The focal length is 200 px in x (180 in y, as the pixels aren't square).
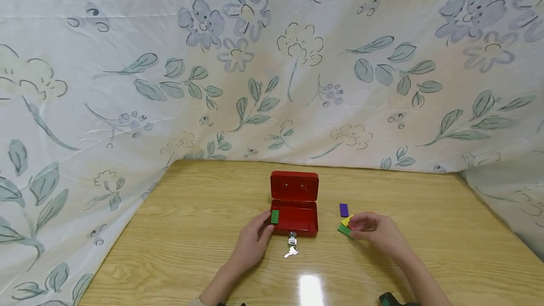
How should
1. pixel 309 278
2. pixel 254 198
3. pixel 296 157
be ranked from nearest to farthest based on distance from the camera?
pixel 309 278 < pixel 254 198 < pixel 296 157

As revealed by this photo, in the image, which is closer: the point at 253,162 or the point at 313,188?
the point at 313,188

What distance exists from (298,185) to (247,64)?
0.39m

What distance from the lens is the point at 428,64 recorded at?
19.52 inches

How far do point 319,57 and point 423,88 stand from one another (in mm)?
298

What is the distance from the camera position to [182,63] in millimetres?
474

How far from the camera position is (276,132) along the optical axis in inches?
26.15

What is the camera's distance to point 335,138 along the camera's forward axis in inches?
25.93

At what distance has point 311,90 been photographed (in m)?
0.57

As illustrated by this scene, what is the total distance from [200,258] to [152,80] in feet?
1.58

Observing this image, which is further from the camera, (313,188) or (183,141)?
(183,141)

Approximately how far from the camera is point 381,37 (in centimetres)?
48.3

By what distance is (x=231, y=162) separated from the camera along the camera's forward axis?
2.481 ft

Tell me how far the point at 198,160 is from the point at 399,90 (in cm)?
70.9

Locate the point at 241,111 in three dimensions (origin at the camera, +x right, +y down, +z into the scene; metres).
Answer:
(-0.094, -0.147, 0.640)

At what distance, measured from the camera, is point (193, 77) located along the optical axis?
526mm

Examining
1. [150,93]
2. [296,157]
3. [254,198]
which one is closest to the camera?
[150,93]

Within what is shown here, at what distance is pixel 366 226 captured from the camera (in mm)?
496

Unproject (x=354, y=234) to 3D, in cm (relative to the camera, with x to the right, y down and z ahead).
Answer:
(19.6, 21.1, 46.6)

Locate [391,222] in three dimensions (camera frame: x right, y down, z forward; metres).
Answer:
(0.258, 0.164, 0.425)

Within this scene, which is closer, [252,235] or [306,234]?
[252,235]

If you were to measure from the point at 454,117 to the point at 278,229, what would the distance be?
0.60 m

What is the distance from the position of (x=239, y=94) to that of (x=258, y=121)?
0.10m
